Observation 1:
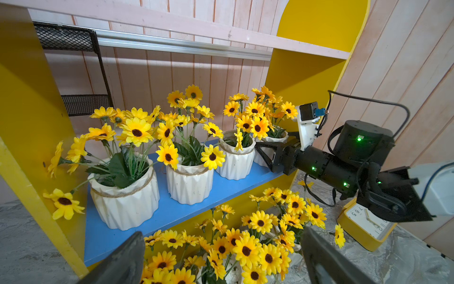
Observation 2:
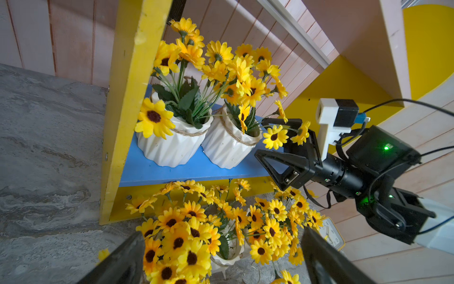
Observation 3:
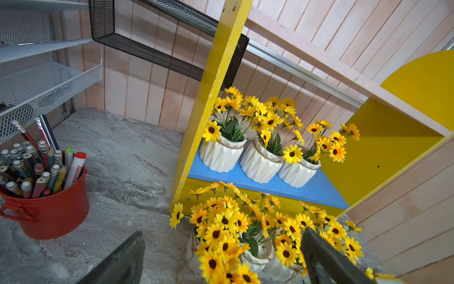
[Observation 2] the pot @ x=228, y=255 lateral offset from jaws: right by 1.0 centimetres
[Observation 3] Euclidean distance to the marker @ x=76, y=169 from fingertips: 30.1 centimetres
